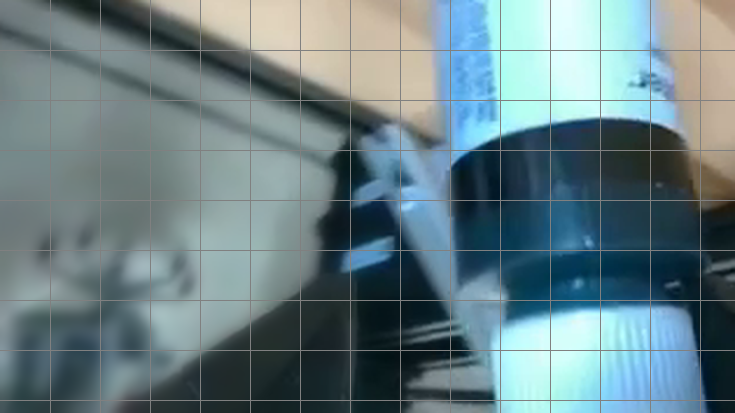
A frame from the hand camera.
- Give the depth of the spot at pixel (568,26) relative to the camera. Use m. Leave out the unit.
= 0.107
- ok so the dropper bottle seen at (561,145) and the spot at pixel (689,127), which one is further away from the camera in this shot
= spot at pixel (689,127)
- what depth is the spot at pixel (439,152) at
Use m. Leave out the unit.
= 0.237
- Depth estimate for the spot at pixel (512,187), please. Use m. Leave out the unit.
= 0.103
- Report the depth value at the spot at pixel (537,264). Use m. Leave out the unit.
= 0.100
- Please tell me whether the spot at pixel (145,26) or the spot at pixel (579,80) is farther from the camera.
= spot at pixel (145,26)
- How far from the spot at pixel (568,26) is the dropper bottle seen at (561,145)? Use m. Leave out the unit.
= 0.018
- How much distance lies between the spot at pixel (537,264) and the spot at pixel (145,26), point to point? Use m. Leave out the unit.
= 0.141
